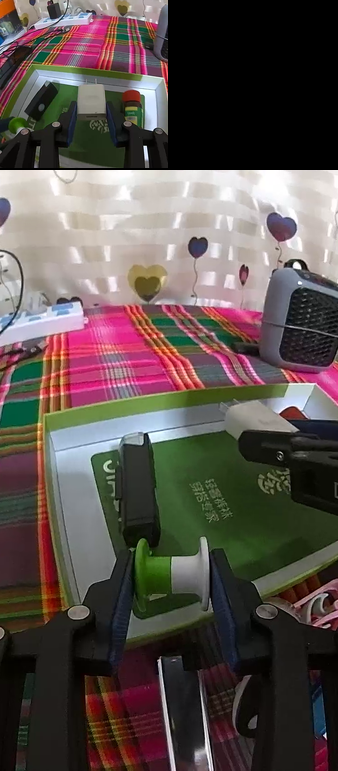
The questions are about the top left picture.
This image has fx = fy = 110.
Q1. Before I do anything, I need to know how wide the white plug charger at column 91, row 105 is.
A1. Roughly 0.032 m

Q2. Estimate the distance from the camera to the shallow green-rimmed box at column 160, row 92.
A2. Roughly 0.140 m

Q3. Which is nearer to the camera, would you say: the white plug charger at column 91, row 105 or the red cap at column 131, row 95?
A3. The white plug charger

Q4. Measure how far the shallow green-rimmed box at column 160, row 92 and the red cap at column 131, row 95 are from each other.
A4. Roughly 0.057 m

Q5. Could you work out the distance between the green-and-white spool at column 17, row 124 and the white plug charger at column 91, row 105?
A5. Roughly 0.102 m

